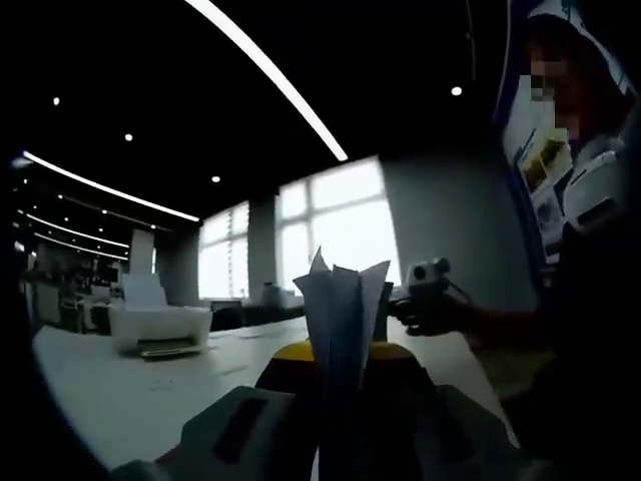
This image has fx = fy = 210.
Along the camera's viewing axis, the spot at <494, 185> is two hundred seven centimetres out.
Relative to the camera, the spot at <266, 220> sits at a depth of three hundred thirty-two centimetres.
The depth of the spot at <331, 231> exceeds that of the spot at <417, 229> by forty-five centimetres.
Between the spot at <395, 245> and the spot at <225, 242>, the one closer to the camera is the spot at <395, 245>.
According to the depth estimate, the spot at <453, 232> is two hundred twenty-three centimetres from the camera.
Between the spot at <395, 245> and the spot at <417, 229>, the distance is thirty-three centimetres.
